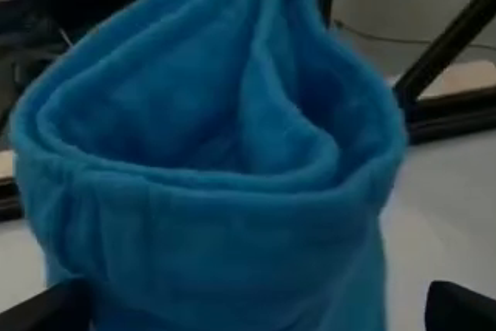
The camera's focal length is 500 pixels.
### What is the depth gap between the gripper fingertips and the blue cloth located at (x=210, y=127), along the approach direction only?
The approach depth from the fingertips to the blue cloth located at (x=210, y=127) is about 1.9 cm.

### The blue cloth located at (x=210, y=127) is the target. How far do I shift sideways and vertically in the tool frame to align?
Aligning the claw with the blue cloth located at (x=210, y=127) in the end effector's frame takes 1.4 cm to the left and 3.6 cm up.

